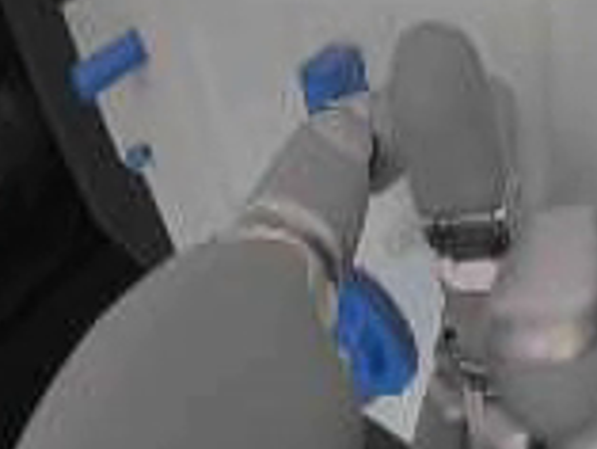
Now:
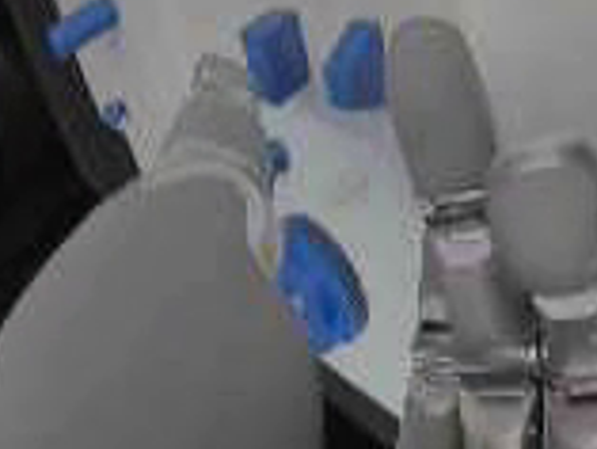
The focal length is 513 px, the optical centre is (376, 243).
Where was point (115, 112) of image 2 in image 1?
[139, 156]
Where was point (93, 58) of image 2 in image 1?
[116, 100]
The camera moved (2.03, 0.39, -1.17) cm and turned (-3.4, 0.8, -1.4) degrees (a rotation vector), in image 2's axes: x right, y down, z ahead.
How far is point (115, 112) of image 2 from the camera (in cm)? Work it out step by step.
Match in image 1: (139, 156)
Lens distortion: too large to triangulate
Depth ≈ 31.4 cm
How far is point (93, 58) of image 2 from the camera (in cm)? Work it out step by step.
Match in image 1: (116, 100)
Lens distortion: too large to triangulate
Depth ≈ 31.3 cm
